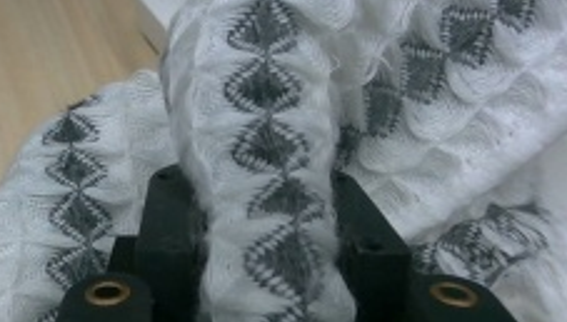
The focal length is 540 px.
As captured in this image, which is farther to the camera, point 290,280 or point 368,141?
point 368,141

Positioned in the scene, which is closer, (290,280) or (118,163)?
(290,280)

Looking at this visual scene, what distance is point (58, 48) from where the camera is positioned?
0.15 metres

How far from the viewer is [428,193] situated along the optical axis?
0.10 meters

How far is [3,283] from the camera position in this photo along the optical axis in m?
0.07

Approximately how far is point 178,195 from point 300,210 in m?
0.02

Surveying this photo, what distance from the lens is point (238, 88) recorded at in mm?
70

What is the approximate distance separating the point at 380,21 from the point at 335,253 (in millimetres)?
38

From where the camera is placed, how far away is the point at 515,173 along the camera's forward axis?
0.330ft

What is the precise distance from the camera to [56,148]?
8.6cm

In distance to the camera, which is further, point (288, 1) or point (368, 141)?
point (368, 141)

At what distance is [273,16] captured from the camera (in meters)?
0.07

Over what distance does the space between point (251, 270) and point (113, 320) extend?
1.7cm

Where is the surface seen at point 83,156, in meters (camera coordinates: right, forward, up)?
(-0.033, 0.086, 0.001)

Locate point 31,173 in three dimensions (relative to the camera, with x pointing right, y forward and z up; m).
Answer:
(-0.041, 0.084, -0.002)

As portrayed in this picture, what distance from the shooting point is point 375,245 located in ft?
0.24

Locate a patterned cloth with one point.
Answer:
[295, 161]
